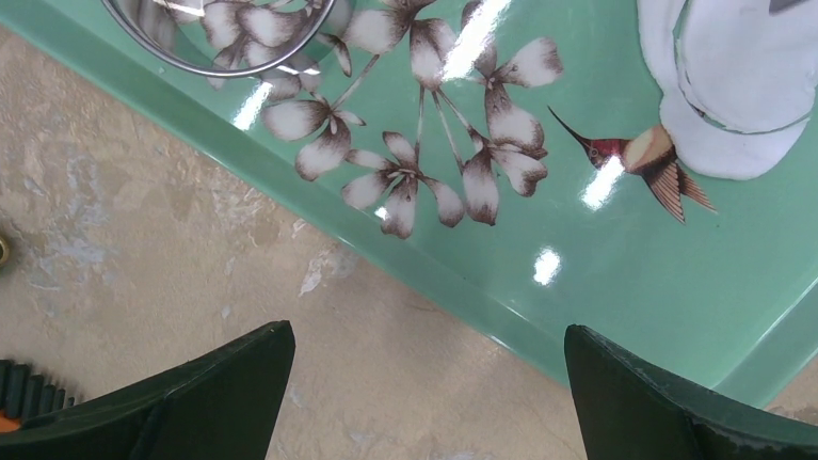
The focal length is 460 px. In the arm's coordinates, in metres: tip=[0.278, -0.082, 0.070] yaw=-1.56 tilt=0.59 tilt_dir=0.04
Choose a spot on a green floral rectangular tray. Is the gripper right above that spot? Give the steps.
Green floral rectangular tray: at (412, 146)
Going straight down, the gripper lands at: (434, 289)
Error right in the picture ≈ -0.009 m
Error up in the picture ≈ 0.058 m
Picture right, in the arm's axes = (cos(yaw), sin(yaw)) = (cos(-1.56), sin(-1.56)) = (0.011, -1.000)
Picture up, in the arm's axes = (-sin(yaw), cos(yaw)) = (1.000, 0.011)
Move = error right · picture right + error up · picture up = -0.009 · (0.011, -1.000) + 0.058 · (1.000, 0.011) = (0.058, 0.010) m
New position = tip + move = (0.278, -0.082) + (0.058, 0.010) = (0.336, -0.072) m
Distance to move = √(0.058² + 0.010²) = 0.059 m
Lined up (within 0.02 m)? 0.059 ≥ 0.02, so no
